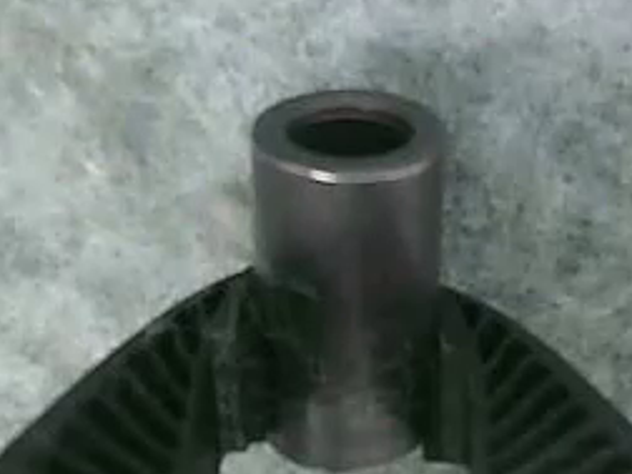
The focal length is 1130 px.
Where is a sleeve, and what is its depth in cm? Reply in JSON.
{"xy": [347, 199], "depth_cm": 10.4}
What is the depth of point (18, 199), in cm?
12.4
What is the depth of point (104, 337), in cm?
12.7
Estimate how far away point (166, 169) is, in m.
0.125
